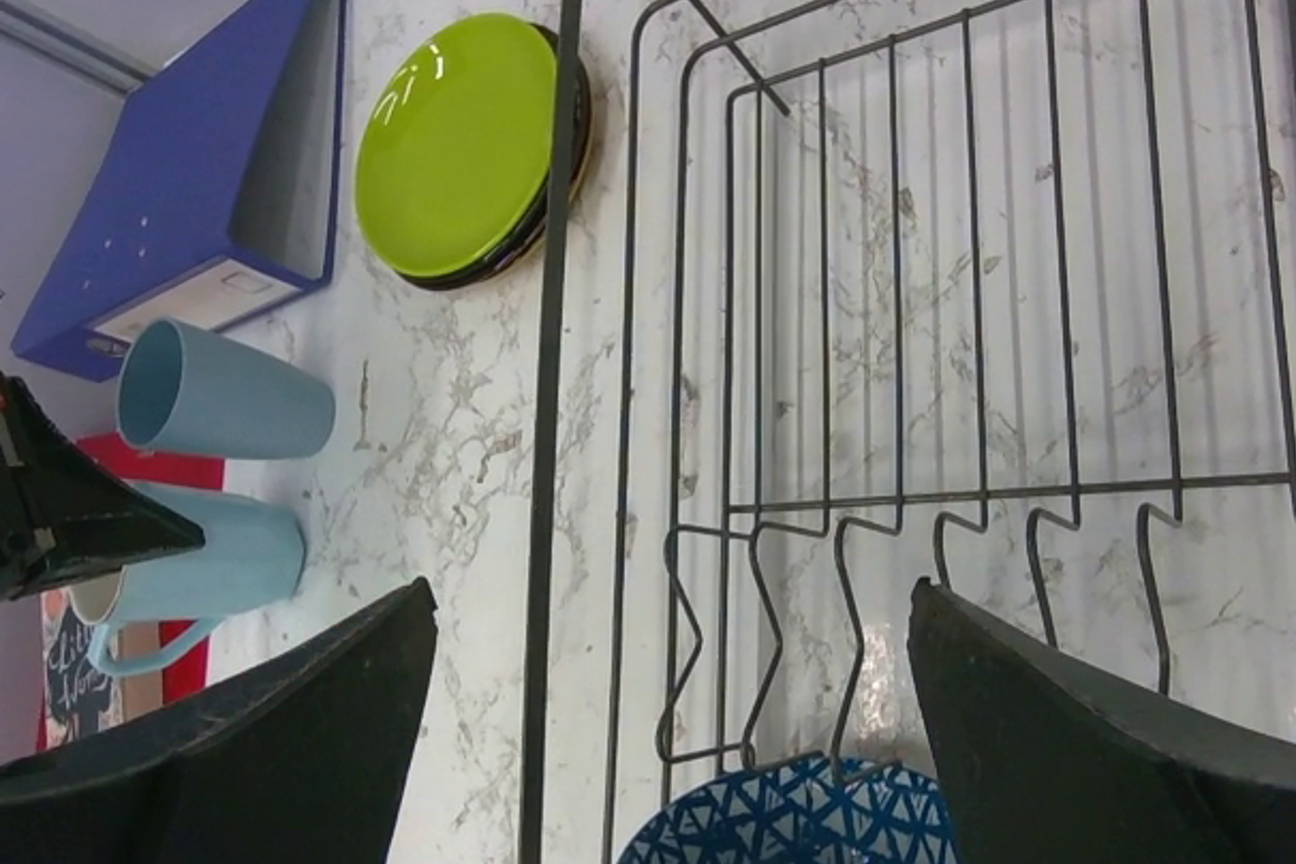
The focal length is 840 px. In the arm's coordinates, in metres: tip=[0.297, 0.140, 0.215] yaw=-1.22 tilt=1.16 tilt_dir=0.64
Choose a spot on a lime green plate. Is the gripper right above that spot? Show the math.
Lime green plate: pixel (454, 157)
Where the gripper would land: (969, 635)
Gap right in the picture ≈ -0.256 m
Gap up in the picture ≈ 0.276 m
Picture right, in the arm's axes = (cos(yaw), sin(yaw)) = (cos(-1.22), sin(-1.22)) = (0.344, -0.939)
Picture up, in the arm's axes = (-sin(yaw), cos(yaw)) = (0.939, 0.344)
Move = gap right × picture right + gap up × picture up = -0.256 × (0.344, -0.939) + 0.276 × (0.939, 0.344) = (0.171, 0.335) m
Target = tip + move = (0.297, 0.140) + (0.171, 0.335) = (0.468, 0.475) m
Distance to move = √(0.171² + 0.335²) = 0.376 m
Lined up (within 0.02 m)? 0.376 ≥ 0.02, so no
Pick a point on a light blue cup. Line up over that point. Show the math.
Light blue cup: pixel (249, 563)
Where the gripper would land: (969, 635)
Gap right in the picture ≈ -0.410 m
Gap up in the picture ≈ 0.053 m
Picture right, in the arm's axes = (cos(yaw), sin(yaw)) = (cos(-1.22), sin(-1.22)) = (0.344, -0.939)
Picture up, in the arm's axes = (-sin(yaw), cos(yaw)) = (0.939, 0.344)
Move = gap right × picture right + gap up × picture up = -0.410 × (0.344, -0.939) + 0.053 × (0.939, 0.344) = (-0.091, 0.403) m
Target = tip + move = (0.297, 0.140) + (-0.091, 0.403) = (0.206, 0.543) m
Distance to move = √((-0.091)² + 0.403²) = 0.413 m
Lined up before moving (within 0.02 m)? 0.413 ≥ 0.02, so no
